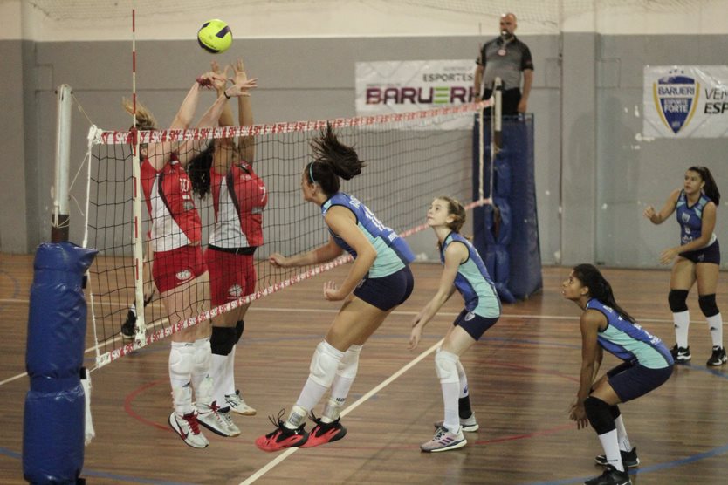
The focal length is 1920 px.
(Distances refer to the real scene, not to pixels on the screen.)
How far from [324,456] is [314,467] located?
1.26 feet

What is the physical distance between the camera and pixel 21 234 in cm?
2942

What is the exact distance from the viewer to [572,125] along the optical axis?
26.4m

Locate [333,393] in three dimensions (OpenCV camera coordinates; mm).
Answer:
(-180, 879, 11137)

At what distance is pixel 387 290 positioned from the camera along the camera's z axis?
426 inches

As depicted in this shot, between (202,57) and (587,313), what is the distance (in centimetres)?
1782

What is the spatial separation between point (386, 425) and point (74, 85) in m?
17.1

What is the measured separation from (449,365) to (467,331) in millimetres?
303

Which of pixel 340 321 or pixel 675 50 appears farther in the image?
pixel 675 50

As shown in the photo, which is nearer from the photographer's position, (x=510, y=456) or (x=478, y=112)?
(x=510, y=456)

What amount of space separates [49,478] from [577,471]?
3.87 m

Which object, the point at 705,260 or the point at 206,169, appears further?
the point at 705,260

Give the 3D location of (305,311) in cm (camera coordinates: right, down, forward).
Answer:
(-64, 76, 2100)

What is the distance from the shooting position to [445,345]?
12.4 metres

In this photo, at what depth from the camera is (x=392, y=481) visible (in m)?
10.9

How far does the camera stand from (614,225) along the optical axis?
87.4ft

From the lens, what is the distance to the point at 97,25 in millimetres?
28850

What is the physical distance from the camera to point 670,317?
790 inches

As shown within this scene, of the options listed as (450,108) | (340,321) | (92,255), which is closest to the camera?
(92,255)

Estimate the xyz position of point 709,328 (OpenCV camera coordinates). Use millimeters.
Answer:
(3239, 807, 18003)

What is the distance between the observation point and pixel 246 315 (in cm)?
2046

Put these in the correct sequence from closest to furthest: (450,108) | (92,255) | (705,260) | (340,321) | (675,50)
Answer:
(92,255) → (340,321) → (705,260) → (450,108) → (675,50)

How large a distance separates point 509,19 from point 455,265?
37.4ft
